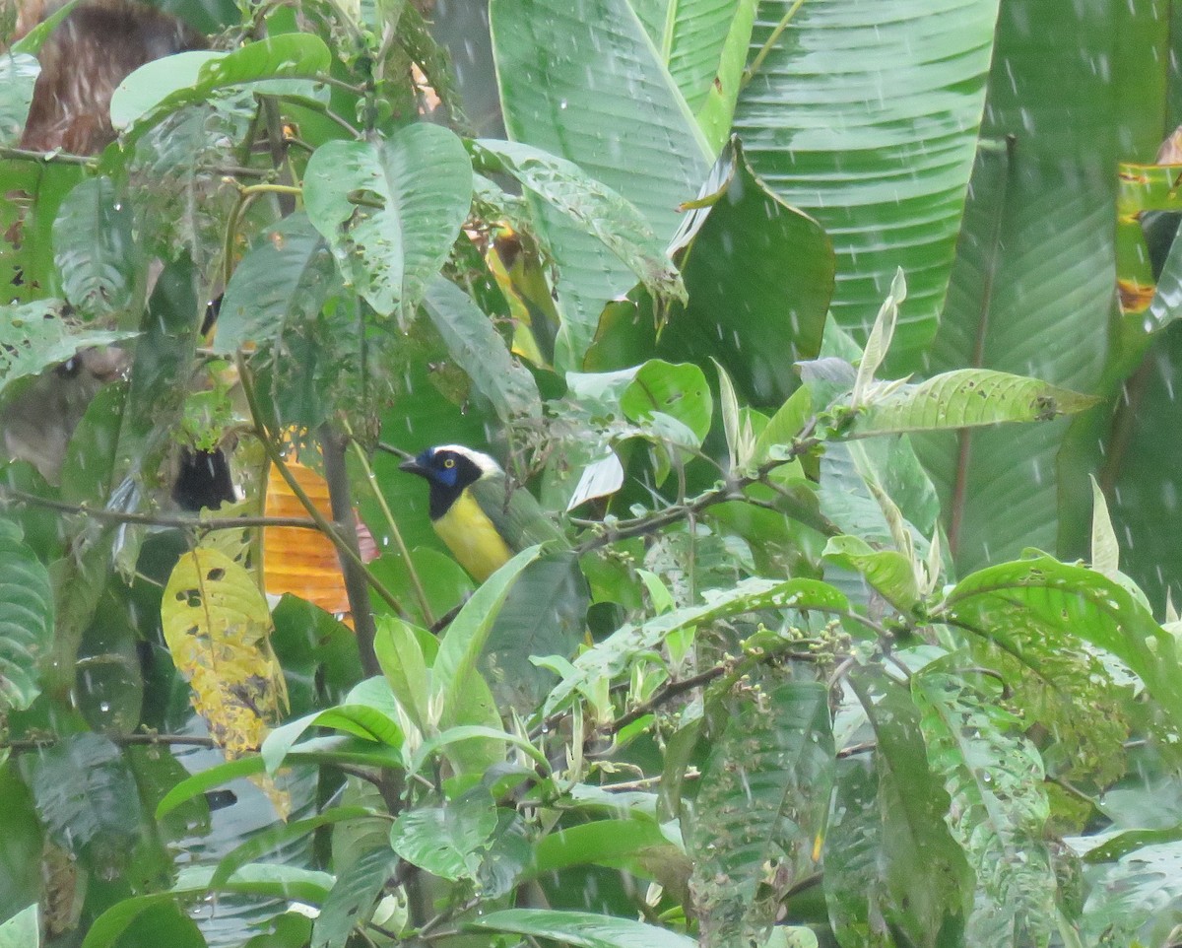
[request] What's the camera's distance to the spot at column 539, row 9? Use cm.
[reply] 173.0 cm.
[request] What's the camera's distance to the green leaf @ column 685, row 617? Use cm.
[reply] 95.0 cm.
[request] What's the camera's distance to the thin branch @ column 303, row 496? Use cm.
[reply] 118.5 cm.
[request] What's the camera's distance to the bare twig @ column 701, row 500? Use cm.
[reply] 111.1 cm.
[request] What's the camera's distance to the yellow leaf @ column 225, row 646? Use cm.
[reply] 121.5 cm.
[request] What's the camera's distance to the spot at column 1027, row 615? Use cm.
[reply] 96.2 cm.
